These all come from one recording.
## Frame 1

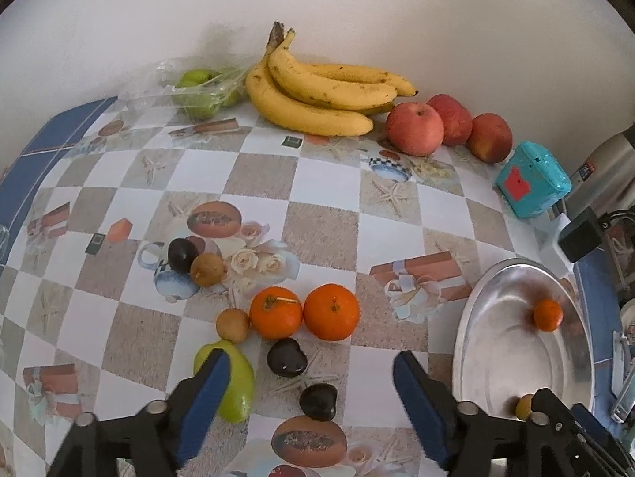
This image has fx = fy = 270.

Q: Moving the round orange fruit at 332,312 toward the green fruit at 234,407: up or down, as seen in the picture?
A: Down.
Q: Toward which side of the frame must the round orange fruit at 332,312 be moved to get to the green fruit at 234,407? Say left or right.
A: Left.
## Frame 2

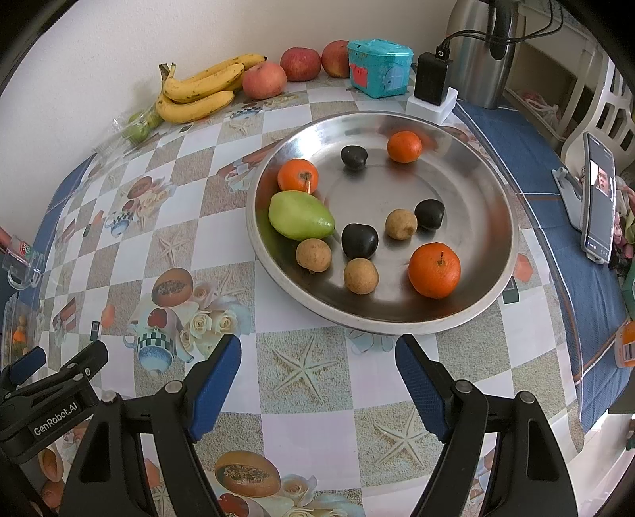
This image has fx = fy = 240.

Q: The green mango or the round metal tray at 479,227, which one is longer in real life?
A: The round metal tray.
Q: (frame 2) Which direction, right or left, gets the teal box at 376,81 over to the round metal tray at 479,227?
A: Right.
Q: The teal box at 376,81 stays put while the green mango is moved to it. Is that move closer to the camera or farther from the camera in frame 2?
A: Farther.
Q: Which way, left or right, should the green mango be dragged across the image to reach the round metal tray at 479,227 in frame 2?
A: Right.
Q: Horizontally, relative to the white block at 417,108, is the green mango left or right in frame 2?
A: Left.
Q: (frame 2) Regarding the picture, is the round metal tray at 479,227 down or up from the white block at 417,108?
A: Down.
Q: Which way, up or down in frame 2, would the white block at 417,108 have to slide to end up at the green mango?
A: Down.
